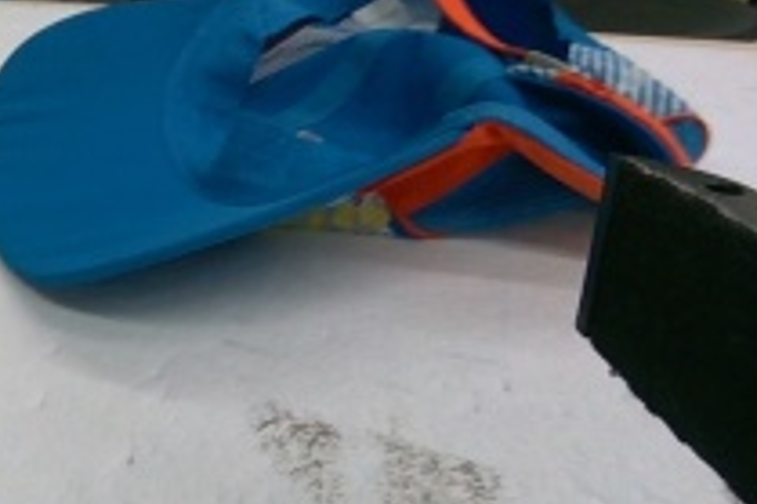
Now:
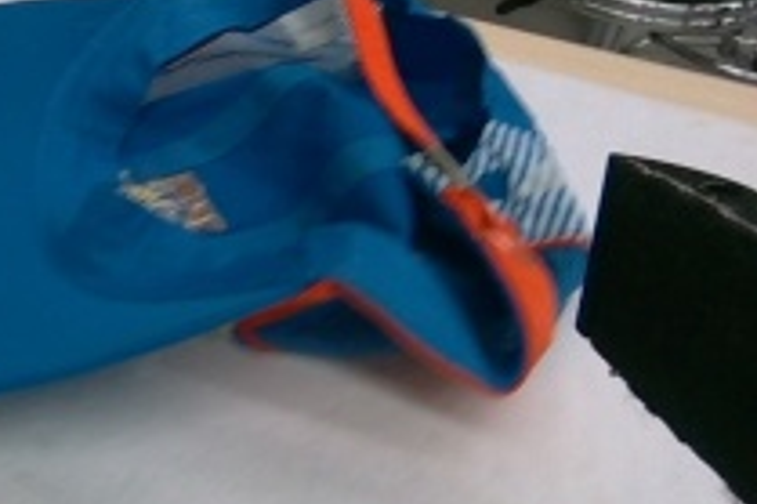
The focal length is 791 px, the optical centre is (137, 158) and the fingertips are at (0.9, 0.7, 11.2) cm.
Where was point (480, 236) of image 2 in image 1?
[599, 98]
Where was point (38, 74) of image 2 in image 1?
[154, 60]
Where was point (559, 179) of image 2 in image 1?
[650, 77]
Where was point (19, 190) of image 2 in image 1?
[155, 151]
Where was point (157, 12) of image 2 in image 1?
[251, 4]
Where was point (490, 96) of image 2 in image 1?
[565, 32]
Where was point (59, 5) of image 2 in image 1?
[163, 5]
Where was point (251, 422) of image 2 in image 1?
[430, 285]
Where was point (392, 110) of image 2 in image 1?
[484, 40]
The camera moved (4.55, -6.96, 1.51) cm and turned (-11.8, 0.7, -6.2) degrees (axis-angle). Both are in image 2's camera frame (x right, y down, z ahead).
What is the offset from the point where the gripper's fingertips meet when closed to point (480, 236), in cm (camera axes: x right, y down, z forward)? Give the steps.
In image 1: (599, 98)
Lens distortion: small
Without the rotation = (599, 98) rotated by (11.8, -0.7, 6.2) degrees = (613, -17)
Disparity in y = -17 - 236 = -253 px
Pixels from centre = -17 - 158 = -175 px
Depth = (focal length · move down - pixels from centre · move ahead) / disparity = (791 · (-6.96) - (-175) · 1.51) / (-253) = (-5505.36 - (-264.25)) / (-253) = -5241.11 / (-253) = 20.7 cm
Right of the camera = (x - centre x) · depth / focal length = (480 - 137) · 20.7 / 791 = 9.0 cm
Down from the camera = (y - centre y) · depth / focal length = (236 - 158) · 20.7 / 791 = 2.0 cm
From the fingertips = (right, down, depth) - fingertips = (9.0, 2.0, 20.7) - (0.9, 0.7, 11.2) = (8.1, 1.3, 9.5) cm
If I closed now, would that point be between the fingertips? no
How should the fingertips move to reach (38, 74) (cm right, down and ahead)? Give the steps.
In image 1: (154, 60)
Lens distortion: small
Without the rotation = (154, 60) rotated by (11.8, -0.7, 6.2) degrees = (165, -110)
Disparity in y = -110 - 74 = -184 px
Pixels from centre = -110 - 158 = -268 px
Depth = (focal length · move down - pixels from centre · move ahead) / disparity = (791 · (-6.96) - (-268) · 1.51) / (-184) = (-5505.36 - (-404.68)) / (-184) = -5100.68 / (-184) = 27.7 cm
Right of the camera = (x - centre x) · depth / focal length = (38 - 137) · 27.7 / 791 = -3.5 cm
Down from the camera = (y - centre y) · depth / focal length = (74 - 158) · 27.7 / 791 = -2.9 cm
From the fingertips = (right, down, depth) - fingertips = (-3.5, -2.9, 27.7) - (0.9, 0.7, 11.2) = (-4.4, -3.6, 16.5) cm
If I closed now, would that point be between the fingertips? no
